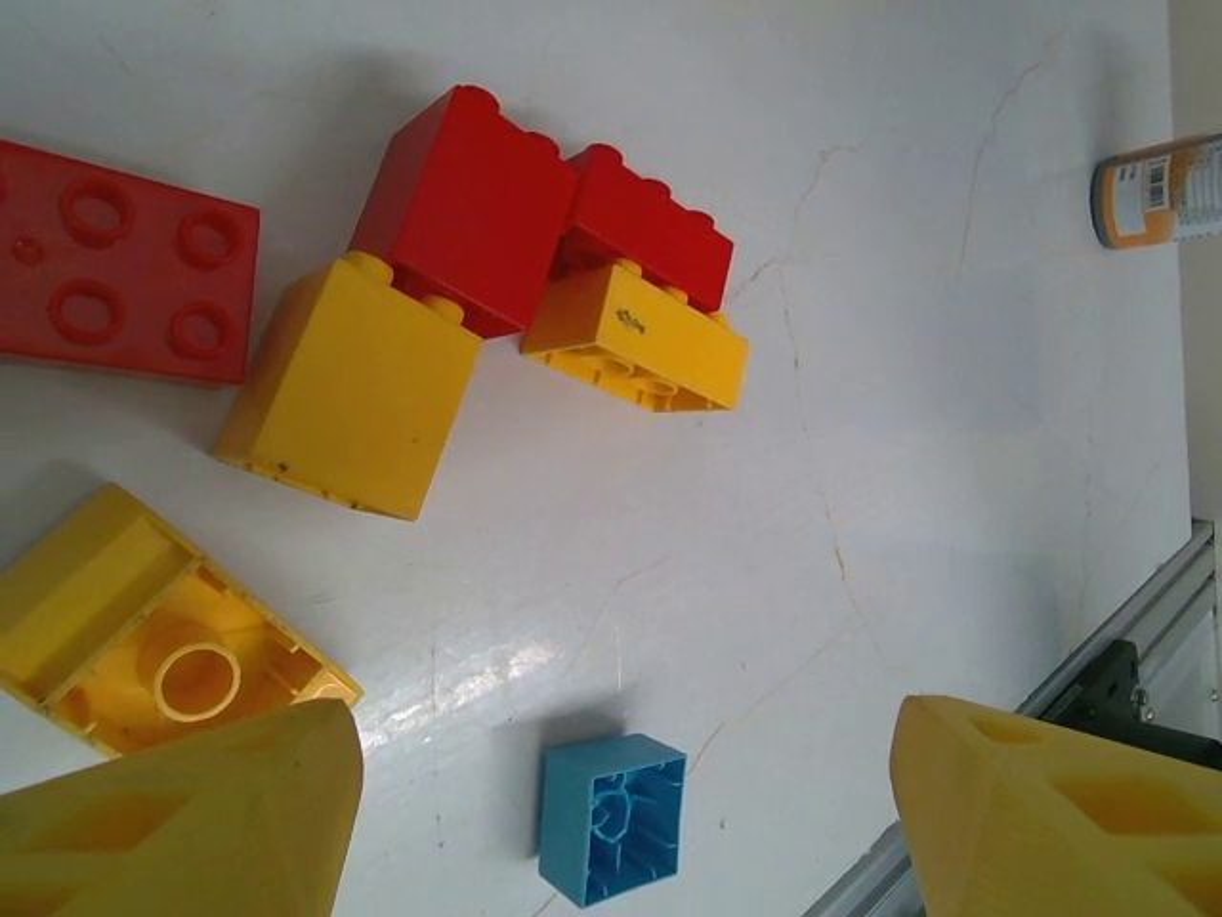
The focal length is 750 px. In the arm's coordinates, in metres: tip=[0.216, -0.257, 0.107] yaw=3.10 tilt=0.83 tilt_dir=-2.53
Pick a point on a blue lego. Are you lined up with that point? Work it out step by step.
Blue lego: at (611, 816)
Where the gripper would land, going straight down: (350, 625)
Error right in the picture ≈ 0.065 m
Error up in the picture ≈ -0.058 m
Picture right, in the arm's axes = (cos(yaw), sin(yaw)) = (cos(3.10), sin(3.10)) = (-0.999, 0.042)
Picture up, in the arm's axes = (-sin(yaw), cos(yaw)) = (-0.042, -0.999)
Move = error right * picture right + error up * picture up = 0.065 * (-0.999, 0.042) + (-0.058) * (-0.042, -0.999) = (-0.062, 0.061) m
Target = tip + move = (0.216, -0.257) + (-0.062, 0.061) = (0.154, -0.196) m
Length of the move = sqrt((-0.062)^2 + 0.061^2) = 0.087 m
Lined up (within 0.02 m)? 0.087 >= 0.02, so no
